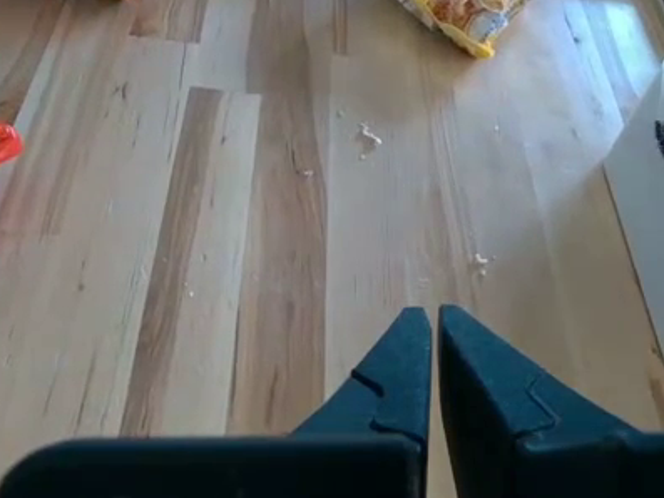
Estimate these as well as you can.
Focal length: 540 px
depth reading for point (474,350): 3 inches
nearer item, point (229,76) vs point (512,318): point (512,318)
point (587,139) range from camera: 15 inches
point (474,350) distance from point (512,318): 9 inches
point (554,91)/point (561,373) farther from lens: point (554,91)
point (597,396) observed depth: 11 inches
